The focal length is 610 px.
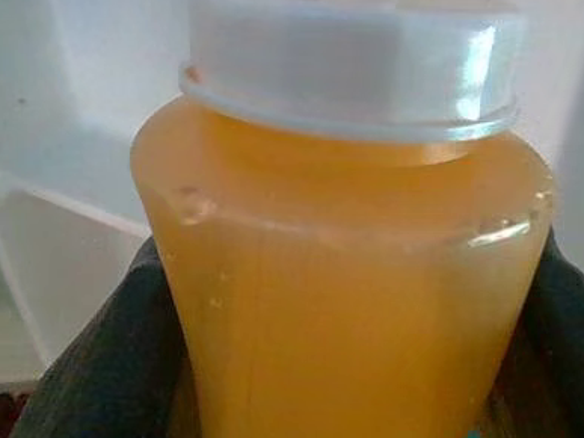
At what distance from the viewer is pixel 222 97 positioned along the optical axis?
6.2cm

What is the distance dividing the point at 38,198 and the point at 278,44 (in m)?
0.337

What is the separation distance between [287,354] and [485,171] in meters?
0.028

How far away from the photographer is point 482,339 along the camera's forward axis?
0.063 meters

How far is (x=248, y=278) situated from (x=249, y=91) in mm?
18

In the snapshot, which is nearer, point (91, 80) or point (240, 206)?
point (240, 206)

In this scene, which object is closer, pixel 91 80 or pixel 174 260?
pixel 174 260

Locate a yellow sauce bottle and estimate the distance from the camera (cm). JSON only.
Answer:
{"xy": [343, 305], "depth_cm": 5.6}

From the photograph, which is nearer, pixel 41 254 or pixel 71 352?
pixel 71 352

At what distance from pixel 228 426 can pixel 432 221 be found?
0.033 meters

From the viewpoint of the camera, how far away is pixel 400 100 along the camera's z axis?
0.057 meters

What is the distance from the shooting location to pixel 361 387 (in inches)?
2.40

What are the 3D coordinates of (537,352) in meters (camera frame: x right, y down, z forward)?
(0.027, 0.015, 0.066)

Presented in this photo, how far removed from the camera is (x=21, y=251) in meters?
0.374

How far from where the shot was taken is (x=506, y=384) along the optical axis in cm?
7.4

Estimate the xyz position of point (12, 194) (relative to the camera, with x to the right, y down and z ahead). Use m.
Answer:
(-0.161, -0.014, 0.348)

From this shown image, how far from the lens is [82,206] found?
1.024ft

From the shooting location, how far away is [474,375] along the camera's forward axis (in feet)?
0.219
